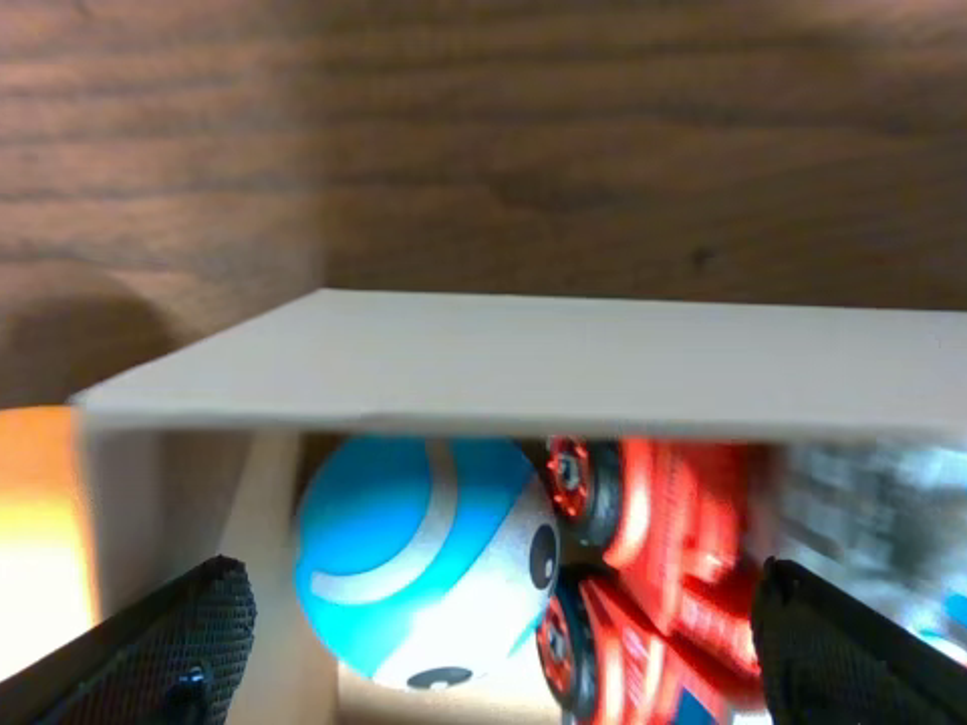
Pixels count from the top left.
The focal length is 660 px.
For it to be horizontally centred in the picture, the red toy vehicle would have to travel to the left.
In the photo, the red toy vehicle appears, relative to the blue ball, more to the right.
